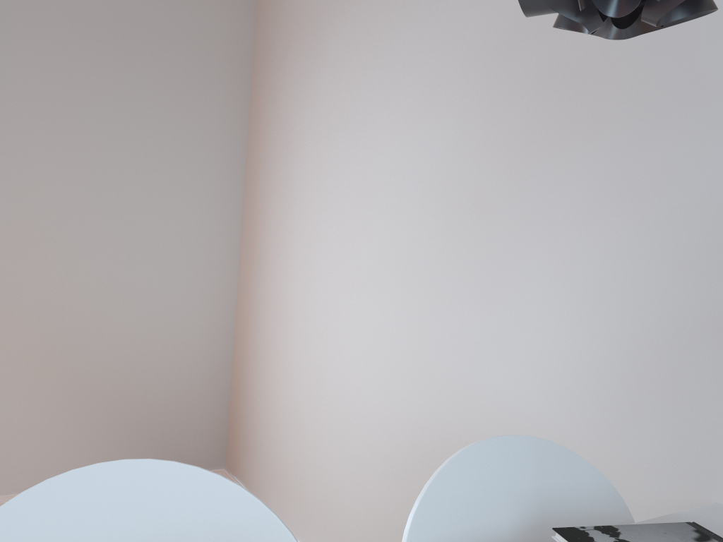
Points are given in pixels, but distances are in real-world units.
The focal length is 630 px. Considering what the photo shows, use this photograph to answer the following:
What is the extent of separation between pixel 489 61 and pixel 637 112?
45 centimetres

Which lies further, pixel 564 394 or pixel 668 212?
pixel 564 394

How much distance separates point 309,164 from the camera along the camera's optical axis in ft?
7.70

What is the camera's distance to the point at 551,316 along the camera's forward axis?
1330 mm

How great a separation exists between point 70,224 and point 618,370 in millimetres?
2165

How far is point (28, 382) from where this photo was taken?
2.51 meters

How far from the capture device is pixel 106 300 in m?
2.64

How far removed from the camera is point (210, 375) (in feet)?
9.49

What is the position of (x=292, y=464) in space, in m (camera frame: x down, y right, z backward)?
(0.75, -0.19, -2.35)

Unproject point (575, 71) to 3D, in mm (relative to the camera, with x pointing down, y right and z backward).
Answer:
(-402, 486, -1306)

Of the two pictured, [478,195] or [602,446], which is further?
[478,195]

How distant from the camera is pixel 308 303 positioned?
90.4 inches

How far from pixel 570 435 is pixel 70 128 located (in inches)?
86.8

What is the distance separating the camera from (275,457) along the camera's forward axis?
2.48 meters

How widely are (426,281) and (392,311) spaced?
18 cm

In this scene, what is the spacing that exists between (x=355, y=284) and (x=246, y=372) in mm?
991

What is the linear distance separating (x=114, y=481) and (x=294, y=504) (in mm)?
1730

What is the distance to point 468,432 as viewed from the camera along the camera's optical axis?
1531 mm

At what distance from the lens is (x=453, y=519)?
0.85 m

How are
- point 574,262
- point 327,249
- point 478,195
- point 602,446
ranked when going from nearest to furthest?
point 602,446 < point 574,262 < point 478,195 < point 327,249

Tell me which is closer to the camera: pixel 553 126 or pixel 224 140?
pixel 553 126

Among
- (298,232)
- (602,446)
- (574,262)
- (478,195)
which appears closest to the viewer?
(602,446)

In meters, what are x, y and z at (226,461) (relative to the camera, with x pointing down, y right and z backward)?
(0.93, -0.55, -2.94)
